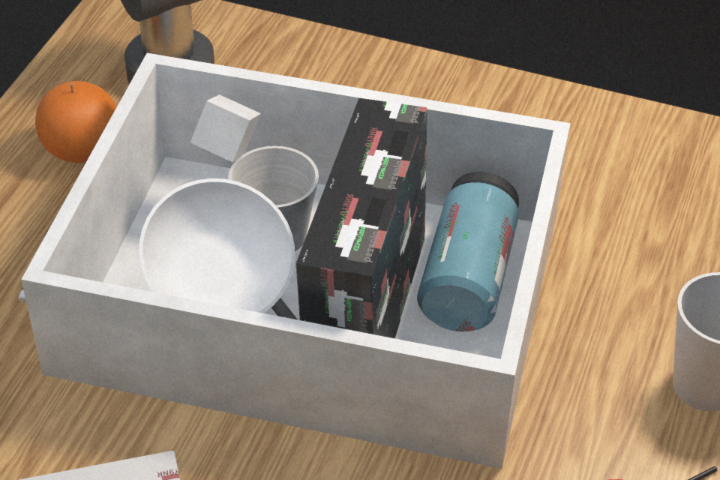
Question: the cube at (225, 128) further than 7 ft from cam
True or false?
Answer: False.

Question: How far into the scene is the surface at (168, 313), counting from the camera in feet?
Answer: About 3.8 ft.

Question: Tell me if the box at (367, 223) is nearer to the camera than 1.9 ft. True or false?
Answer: False.

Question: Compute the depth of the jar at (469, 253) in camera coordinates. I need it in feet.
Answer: About 4.2 ft.

